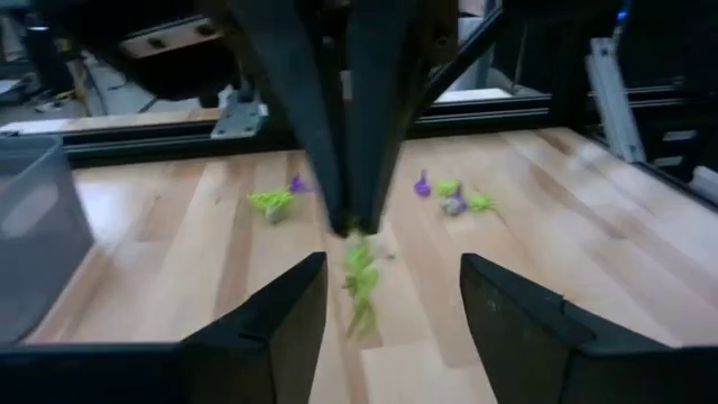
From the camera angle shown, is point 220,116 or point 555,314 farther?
point 220,116

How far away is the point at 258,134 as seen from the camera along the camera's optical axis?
1.350 ft

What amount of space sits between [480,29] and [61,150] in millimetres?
399

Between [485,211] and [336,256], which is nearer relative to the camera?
[336,256]

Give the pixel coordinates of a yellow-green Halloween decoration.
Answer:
[359, 282]

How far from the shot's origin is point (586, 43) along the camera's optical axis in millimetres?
418

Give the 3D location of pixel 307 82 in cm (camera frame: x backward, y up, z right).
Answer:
(-9.8, 3.3, -1.5)

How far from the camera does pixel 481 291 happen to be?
0.295ft

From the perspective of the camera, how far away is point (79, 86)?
810 mm

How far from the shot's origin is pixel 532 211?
0.31 metres

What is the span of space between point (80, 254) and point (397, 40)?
0.29 meters

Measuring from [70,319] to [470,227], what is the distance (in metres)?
0.28

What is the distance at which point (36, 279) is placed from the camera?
0.723ft

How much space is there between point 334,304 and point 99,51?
17.4 centimetres

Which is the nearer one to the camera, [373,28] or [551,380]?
[551,380]

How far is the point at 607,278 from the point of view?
244 mm

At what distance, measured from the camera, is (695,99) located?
0.50 m

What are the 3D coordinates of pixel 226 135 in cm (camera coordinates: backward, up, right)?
(-41.0, 8.0, -15.4)
